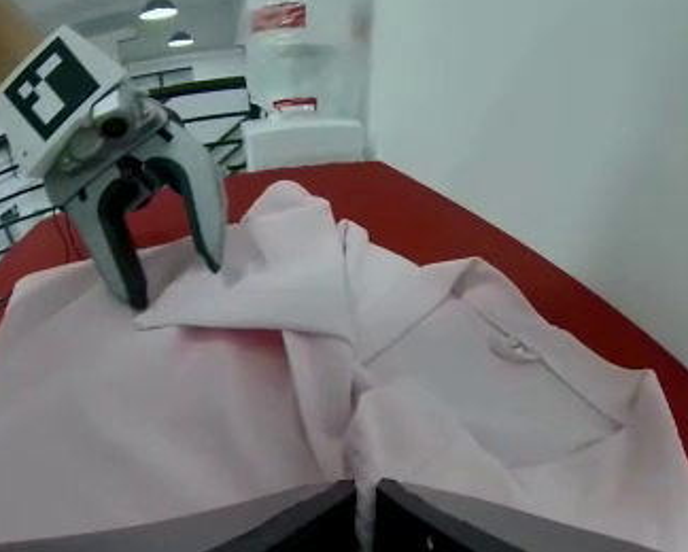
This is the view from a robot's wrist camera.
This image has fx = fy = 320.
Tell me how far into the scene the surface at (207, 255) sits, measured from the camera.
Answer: 232 mm
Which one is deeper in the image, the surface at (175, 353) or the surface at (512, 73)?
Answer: the surface at (512, 73)
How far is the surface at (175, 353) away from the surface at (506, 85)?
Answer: 490 mm
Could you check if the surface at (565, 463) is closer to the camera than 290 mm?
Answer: yes
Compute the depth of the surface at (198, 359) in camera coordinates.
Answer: 200 mm
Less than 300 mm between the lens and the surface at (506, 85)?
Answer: no
